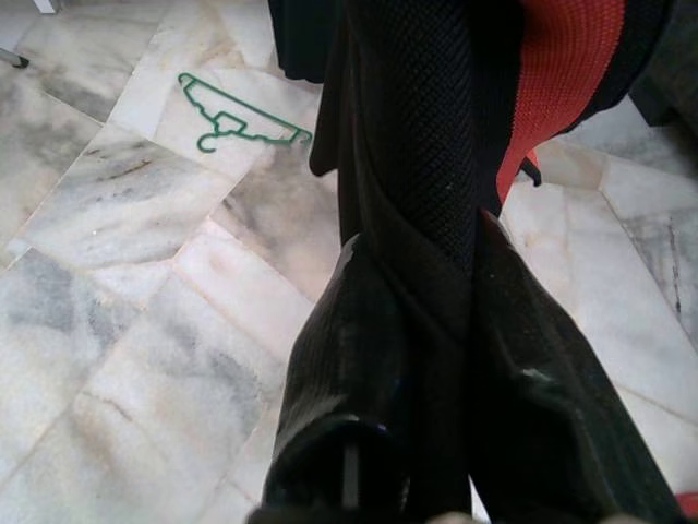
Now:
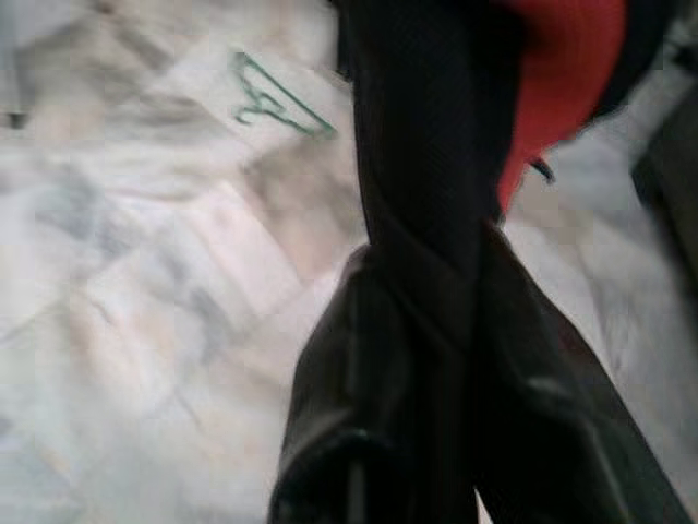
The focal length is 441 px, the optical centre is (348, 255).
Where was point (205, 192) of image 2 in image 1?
[190, 241]
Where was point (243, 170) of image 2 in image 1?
[224, 204]
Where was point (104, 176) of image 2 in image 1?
[74, 253]
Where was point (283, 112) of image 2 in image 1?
[247, 128]
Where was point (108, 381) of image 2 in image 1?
[146, 485]
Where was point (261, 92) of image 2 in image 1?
[217, 112]
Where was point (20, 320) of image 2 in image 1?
[27, 443]
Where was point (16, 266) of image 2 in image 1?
[6, 383]
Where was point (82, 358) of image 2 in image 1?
[109, 467]
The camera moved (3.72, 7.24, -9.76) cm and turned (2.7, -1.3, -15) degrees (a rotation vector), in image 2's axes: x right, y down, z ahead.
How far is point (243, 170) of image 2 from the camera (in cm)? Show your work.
In image 1: (224, 204)
Lens distortion: small
Corrected for the turn = (224, 204) rotated by (-2.7, 1.3, 15) degrees = (250, 196)
Shift in y = 196 - 170 = 26 px
Pixels from centre = 196 - 255 = -59 px
Depth = (focal length × move down - pixels from centre × move ahead) / shift = (441 × 7.24 - (-59) × (-9.76)) / 26 = (3192.84 - 575.84) / 26 = 2617 / 26 = 100.7 cm
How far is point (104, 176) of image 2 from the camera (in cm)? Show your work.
In image 1: (74, 253)
Lens distortion: small
Corrected for the turn = (74, 253) rotated by (-2.7, 1.3, 15) degrees = (95, 205)
Shift in y = 205 - 176 = 29 px
Pixels from centre = 205 - 255 = -50 px
Depth = (focal length × move down - pixels from centre × move ahead) / shift = (441 × 7.24 - (-50) × (-9.76)) / 29 = (3192.84 - 488) / 29 = 2704.84 / 29 = 93.3 cm
